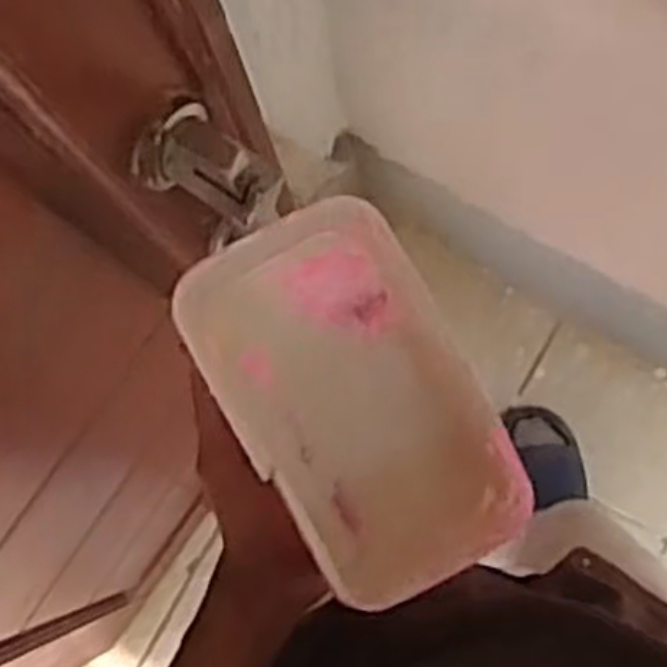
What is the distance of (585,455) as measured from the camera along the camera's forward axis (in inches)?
62.65

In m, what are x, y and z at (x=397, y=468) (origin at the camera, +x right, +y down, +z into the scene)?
(0.034, 0.072, 0.568)

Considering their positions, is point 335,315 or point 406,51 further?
point 406,51

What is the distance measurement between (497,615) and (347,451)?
11.8 centimetres

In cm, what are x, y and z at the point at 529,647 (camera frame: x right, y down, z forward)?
(9.7, 15.5, 52.0)

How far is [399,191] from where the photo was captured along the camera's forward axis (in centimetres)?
154.8

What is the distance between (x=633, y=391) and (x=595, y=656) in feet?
3.737

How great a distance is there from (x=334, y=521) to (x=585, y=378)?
1.102 m

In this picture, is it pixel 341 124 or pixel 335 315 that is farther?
pixel 341 124

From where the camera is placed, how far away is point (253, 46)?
0.919m

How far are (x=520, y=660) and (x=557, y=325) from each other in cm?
113.1

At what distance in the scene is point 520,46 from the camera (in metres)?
0.909

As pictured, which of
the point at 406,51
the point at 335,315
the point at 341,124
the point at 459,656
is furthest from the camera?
the point at 341,124

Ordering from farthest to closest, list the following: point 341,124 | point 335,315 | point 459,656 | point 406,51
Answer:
point 341,124, point 406,51, point 335,315, point 459,656

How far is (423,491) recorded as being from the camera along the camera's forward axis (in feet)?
1.858

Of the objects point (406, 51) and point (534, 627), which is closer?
point (534, 627)

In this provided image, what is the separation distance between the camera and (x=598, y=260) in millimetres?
1282

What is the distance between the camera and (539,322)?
1602 mm

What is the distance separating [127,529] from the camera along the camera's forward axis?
1.095m

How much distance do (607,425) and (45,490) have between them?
1.018 meters

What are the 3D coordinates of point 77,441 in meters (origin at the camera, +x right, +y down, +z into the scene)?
(-0.187, 0.079, 0.784)

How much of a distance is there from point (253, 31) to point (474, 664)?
58.5 cm

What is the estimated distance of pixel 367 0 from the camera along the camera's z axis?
999 mm
